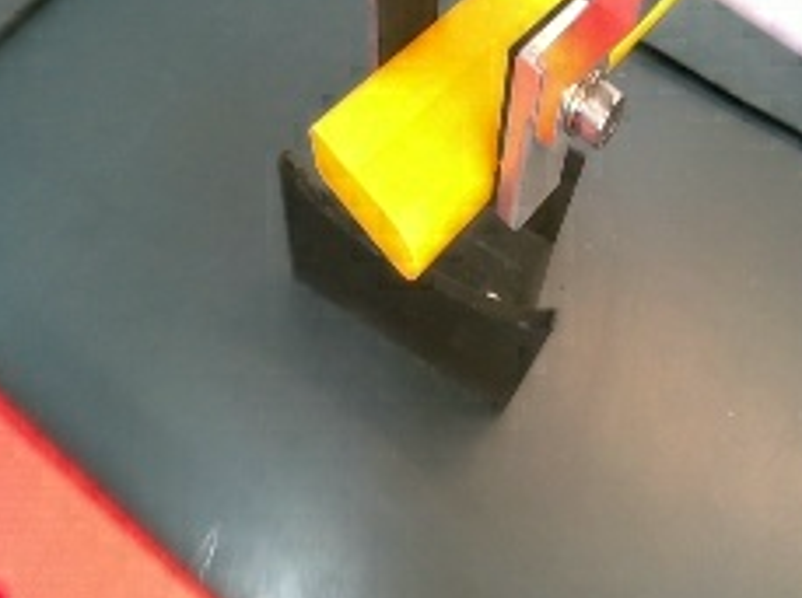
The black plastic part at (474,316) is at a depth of 22.4 cm.
